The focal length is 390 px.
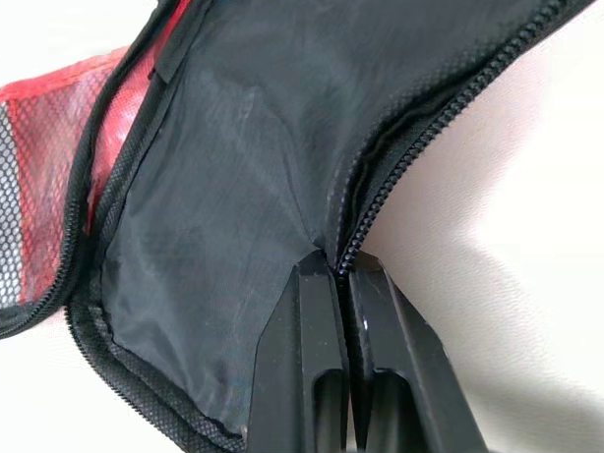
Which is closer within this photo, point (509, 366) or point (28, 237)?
point (509, 366)

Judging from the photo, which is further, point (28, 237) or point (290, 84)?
point (28, 237)

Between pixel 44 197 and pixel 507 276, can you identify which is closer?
pixel 507 276

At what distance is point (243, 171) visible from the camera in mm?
124

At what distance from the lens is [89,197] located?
0.151 meters

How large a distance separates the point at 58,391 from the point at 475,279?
0.158m

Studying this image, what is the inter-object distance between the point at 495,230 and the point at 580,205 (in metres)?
0.022

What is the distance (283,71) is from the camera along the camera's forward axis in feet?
0.410

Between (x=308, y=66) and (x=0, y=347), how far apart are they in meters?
0.174

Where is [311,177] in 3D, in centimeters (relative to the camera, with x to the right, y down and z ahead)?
(0.3, -1.4, 10.7)

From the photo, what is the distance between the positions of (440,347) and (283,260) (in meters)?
0.053

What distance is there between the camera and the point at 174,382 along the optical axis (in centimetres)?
11.5

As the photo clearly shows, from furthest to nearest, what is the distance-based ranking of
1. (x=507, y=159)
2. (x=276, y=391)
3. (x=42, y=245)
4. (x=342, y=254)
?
(x=42, y=245)
(x=507, y=159)
(x=342, y=254)
(x=276, y=391)

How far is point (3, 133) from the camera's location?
0.580 feet

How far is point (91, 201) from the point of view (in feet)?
0.492

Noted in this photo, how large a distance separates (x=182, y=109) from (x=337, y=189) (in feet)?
0.299

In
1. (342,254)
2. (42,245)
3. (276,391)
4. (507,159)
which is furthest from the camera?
(42,245)

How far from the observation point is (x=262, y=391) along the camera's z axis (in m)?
0.057

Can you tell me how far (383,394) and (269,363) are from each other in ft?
0.062

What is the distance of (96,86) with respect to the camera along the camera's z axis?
0.166 meters

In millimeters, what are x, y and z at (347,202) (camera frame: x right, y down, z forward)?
(9, -5, 78)

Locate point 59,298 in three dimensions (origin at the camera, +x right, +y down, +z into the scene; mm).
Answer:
(-89, 26, 140)

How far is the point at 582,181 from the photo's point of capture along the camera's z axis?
0.101m
